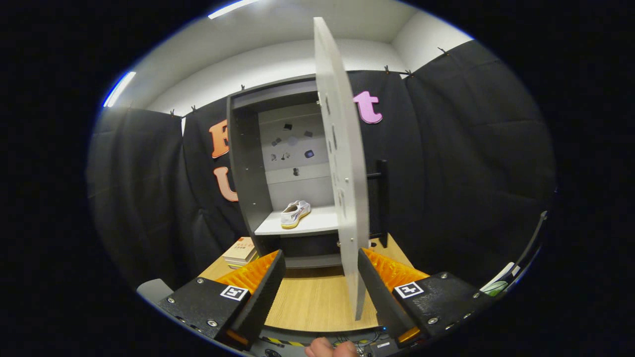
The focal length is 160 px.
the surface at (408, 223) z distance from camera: 992 millimetres
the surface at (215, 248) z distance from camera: 990 millimetres
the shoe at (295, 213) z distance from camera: 593 millimetres
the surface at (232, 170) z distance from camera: 492 millimetres
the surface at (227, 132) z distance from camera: 468 millimetres
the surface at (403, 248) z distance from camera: 1029 millimetres
